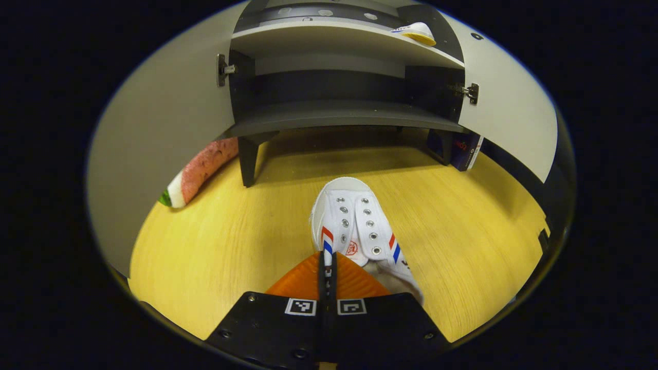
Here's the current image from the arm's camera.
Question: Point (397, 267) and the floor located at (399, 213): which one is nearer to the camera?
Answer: Point (397, 267)

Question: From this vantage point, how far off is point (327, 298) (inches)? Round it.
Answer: Approx. 3 in

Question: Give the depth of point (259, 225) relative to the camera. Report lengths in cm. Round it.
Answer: Approx. 21 cm

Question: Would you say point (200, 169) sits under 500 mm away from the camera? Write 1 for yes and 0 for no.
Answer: 1

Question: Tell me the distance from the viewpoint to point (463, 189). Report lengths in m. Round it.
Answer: Approx. 0.27 m

